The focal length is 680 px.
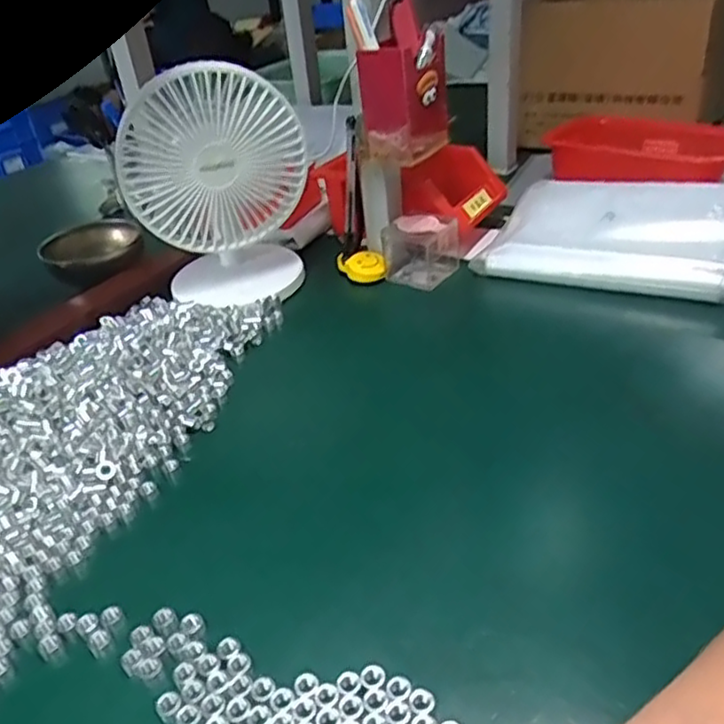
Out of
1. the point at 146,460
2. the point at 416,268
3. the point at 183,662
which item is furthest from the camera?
the point at 416,268

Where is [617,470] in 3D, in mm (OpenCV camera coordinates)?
(234, 100, 627)

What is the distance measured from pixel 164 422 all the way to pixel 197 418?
0.082 ft

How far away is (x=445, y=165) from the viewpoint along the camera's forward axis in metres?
0.787

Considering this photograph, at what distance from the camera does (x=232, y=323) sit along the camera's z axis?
0.639 m

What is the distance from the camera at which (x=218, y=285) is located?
718 millimetres

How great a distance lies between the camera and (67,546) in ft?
1.417

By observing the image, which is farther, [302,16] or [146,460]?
[302,16]

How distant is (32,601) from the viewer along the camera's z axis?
398 millimetres

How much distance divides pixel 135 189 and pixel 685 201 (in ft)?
1.713

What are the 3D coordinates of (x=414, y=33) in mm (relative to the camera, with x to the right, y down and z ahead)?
(49, -306, 634)

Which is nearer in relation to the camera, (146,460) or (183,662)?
(183,662)

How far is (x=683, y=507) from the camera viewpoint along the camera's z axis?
599mm

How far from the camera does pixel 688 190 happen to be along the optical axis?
65.5cm

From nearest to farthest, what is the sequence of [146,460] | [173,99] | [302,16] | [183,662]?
[183,662]
[146,460]
[173,99]
[302,16]

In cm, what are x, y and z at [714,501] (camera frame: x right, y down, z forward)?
(30.0, 11.9, 58.0)

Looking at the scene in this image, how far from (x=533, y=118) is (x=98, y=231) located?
2.215 ft

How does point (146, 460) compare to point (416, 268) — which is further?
point (416, 268)

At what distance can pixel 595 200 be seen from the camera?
686 millimetres

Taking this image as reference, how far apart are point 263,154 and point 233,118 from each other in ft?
0.145

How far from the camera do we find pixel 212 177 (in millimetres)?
628

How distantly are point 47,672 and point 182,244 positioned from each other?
1.308 ft

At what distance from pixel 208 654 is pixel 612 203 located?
558 millimetres
